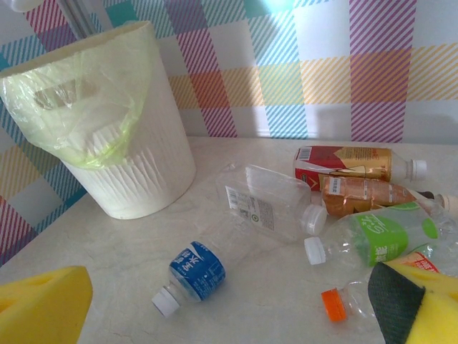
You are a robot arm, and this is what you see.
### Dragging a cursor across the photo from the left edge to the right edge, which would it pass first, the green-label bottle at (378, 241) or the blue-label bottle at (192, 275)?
the blue-label bottle

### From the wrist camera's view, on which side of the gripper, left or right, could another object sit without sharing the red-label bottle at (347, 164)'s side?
left

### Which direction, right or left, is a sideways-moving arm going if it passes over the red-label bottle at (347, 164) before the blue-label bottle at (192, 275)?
left

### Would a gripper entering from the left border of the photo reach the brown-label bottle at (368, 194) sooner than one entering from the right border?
no

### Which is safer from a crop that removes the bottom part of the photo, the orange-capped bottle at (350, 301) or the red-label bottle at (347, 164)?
the red-label bottle

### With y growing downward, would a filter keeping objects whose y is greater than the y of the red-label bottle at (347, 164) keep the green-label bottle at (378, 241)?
yes

